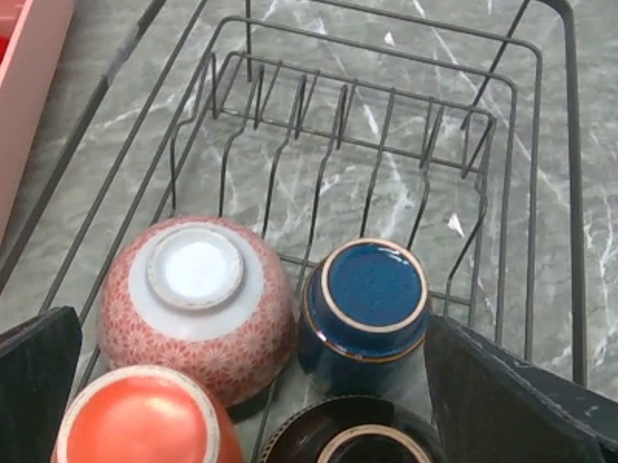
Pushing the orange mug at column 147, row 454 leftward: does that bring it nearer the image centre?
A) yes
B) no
B
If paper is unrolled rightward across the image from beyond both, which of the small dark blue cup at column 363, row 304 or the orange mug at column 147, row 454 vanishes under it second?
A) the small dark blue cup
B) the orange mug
A
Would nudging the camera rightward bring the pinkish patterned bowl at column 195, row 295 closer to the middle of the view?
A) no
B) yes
A
